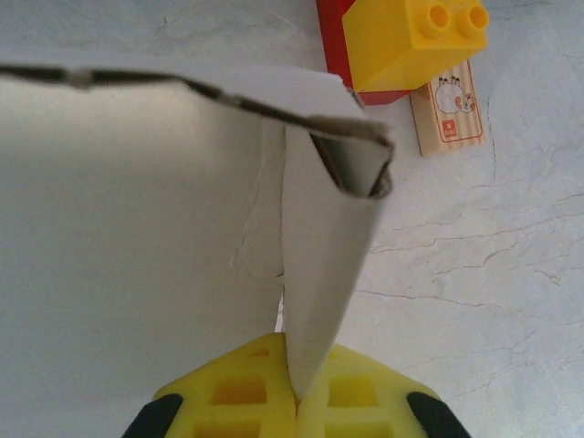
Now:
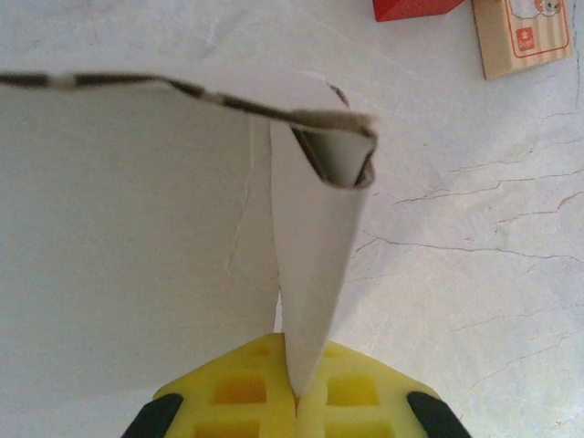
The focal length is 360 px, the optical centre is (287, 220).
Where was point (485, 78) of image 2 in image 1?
[421, 155]
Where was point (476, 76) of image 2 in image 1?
[414, 153]
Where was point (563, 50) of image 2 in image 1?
[479, 138]
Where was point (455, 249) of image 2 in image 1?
[399, 296]
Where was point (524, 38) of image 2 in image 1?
[448, 128]
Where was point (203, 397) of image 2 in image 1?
on the gripper
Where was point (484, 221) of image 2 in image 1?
[423, 272]
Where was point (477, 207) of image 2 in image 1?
[417, 261]
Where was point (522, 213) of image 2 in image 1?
[454, 267]
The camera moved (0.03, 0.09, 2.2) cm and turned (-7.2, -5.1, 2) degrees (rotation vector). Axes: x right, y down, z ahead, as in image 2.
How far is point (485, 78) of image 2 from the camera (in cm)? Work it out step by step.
Match in image 1: (421, 155)
Lens distortion: small
Corrected for the turn = (421, 155) rotated by (7.2, 5.1, -2) degrees = (461, 98)
Parallax in x = 461 - 485 = -24 px
Pixels from centre = 461 - 287 = 174 px
Depth = (focal length * move right - pixels from centre * move ahead) / parallax = (360 * 0.03 - 174 * 2.2) / (-24) = (10.8 - 382.8) / (-24) = -372 / (-24) = 15.5 cm
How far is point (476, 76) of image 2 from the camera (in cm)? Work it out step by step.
Match in image 1: (414, 153)
Lens distortion: small
Corrected for the turn = (414, 153) rotated by (7.2, 5.1, -2) degrees = (453, 96)
Parallax in x = 453 - 476 = -23 px
Pixels from centre = 453 - 287 = 166 px
Depth = (focal length * move right - pixels from centre * move ahead) / parallax = (360 * 0.03 - 166 * 2.2) / (-23) = (10.8 - 365.2) / (-23) = -354.4 / (-23) = 15.4 cm
